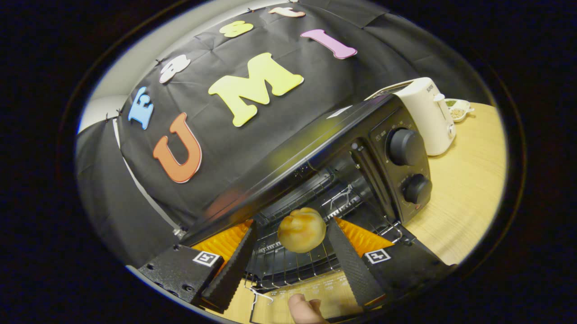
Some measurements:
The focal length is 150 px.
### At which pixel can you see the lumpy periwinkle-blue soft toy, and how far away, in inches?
I can't spot any lumpy periwinkle-blue soft toy.

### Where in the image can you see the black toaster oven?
<315, 148>

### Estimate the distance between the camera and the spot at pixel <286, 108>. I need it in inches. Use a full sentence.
The distance between the lens and the spot at pixel <286, 108> is 20.3 inches.

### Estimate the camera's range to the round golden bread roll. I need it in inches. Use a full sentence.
The distance between the lens and the round golden bread roll is 5.9 inches.

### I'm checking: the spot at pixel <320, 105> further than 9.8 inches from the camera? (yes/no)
yes

